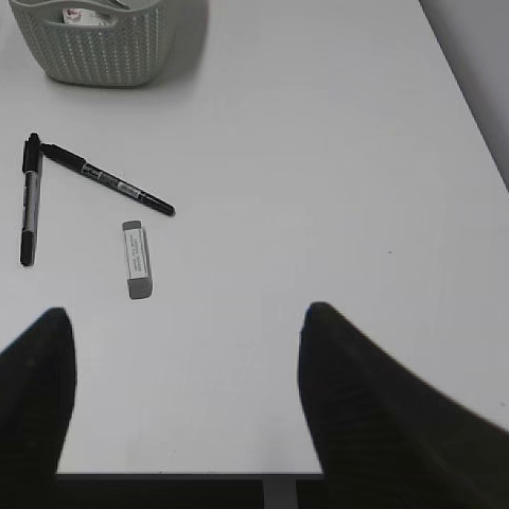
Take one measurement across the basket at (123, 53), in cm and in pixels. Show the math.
True size ≈ 13.5 cm
Edge pixels: (27, 43), (171, 43)
Size in the image = 171 - 27 = 144 px
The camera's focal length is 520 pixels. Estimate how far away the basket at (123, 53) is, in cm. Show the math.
Depth = focal length * true size / size in the image = 520 * 13.5 / 144 = 48.8 cm
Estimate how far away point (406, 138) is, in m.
0.479
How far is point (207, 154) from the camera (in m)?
0.470
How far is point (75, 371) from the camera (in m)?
0.123
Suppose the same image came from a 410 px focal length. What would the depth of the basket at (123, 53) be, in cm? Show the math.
Depth = focal length * true size / size in the image = 410 * 13.5 / 144 = 38.4 cm
